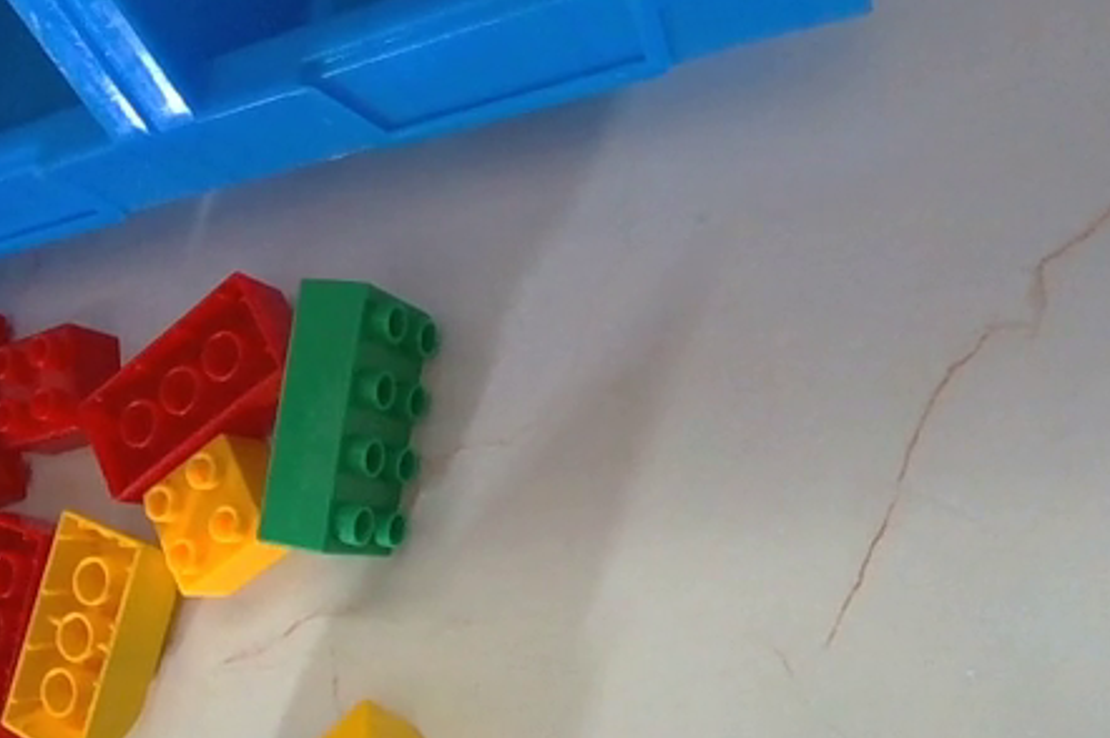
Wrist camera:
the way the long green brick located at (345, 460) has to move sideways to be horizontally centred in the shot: right.
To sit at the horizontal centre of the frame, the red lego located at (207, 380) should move right.
